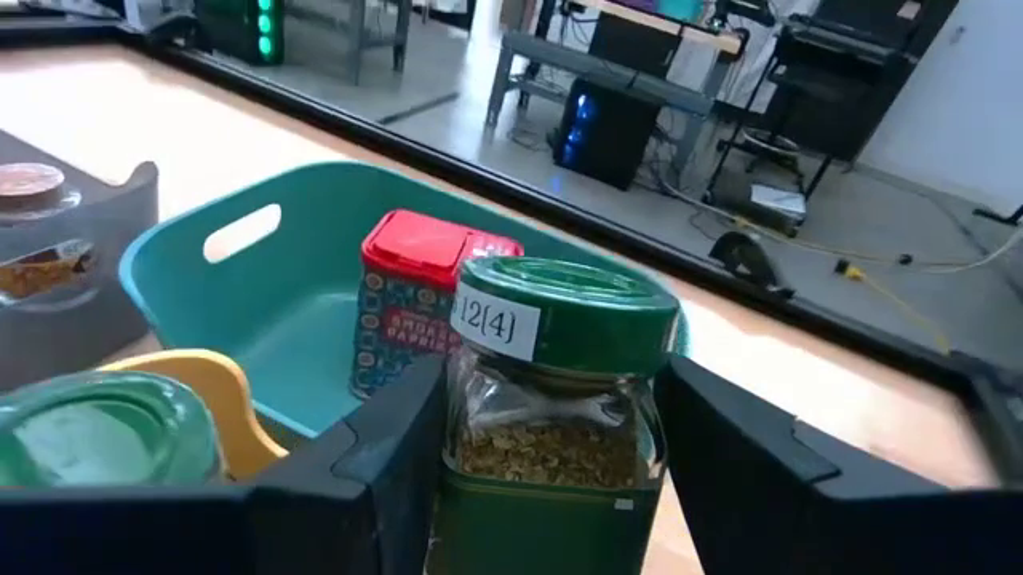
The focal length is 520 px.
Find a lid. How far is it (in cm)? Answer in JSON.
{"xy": [569, 317], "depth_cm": 8.6}
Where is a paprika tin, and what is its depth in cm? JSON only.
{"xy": [417, 246], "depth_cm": 22.2}
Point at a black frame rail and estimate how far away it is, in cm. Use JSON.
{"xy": [982, 384], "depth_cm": 36.2}
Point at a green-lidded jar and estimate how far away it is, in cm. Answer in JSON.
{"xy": [101, 428], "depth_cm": 10.5}
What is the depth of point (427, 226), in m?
0.235
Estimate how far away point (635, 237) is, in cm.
43.8
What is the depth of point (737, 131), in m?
3.369
